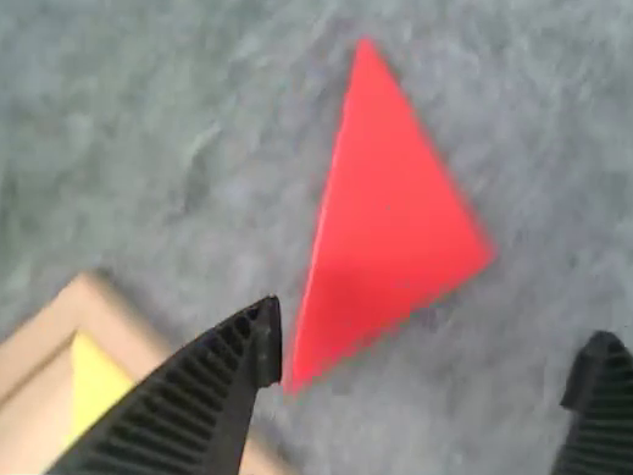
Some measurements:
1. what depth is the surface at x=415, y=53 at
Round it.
16 cm
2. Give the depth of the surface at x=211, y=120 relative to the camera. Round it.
15 cm
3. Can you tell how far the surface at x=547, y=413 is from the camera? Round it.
17 cm
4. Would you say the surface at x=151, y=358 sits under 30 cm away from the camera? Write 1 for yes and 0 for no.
1
